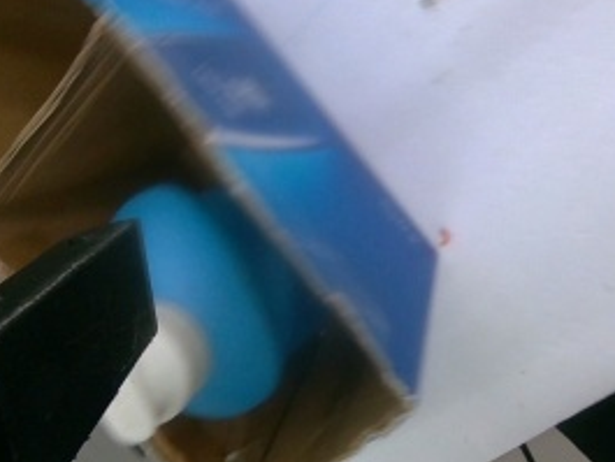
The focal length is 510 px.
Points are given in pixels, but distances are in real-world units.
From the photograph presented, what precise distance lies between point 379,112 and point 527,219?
108mm

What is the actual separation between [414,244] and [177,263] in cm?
15.5

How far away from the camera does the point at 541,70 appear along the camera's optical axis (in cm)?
26.5

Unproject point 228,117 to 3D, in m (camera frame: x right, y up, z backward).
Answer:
(-0.027, 0.039, -0.176)

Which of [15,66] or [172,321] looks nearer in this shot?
[172,321]

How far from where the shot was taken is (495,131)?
280 mm

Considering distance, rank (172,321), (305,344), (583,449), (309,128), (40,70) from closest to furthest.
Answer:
(172,321), (305,344), (309,128), (40,70), (583,449)

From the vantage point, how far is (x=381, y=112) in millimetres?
295

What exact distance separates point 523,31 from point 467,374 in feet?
0.699

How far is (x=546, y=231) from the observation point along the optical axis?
28.7 cm

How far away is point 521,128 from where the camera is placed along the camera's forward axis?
0.905 ft

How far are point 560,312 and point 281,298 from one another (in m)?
0.202

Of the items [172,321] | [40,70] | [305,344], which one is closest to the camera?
[172,321]

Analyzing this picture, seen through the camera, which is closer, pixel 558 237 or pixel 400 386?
pixel 400 386

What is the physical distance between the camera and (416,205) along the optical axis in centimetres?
30.3

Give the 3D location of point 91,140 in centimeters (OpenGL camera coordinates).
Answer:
(-8.7, 3.7, -21.2)

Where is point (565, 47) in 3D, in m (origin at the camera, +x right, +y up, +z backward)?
(0.140, 0.099, -0.259)

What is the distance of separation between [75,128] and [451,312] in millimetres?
234

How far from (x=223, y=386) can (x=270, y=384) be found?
0.055 feet

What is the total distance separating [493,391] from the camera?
12.71 inches

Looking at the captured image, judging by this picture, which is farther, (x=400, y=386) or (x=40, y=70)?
(x=40, y=70)

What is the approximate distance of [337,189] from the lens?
22.8 cm

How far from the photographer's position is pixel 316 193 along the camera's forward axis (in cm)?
20.2
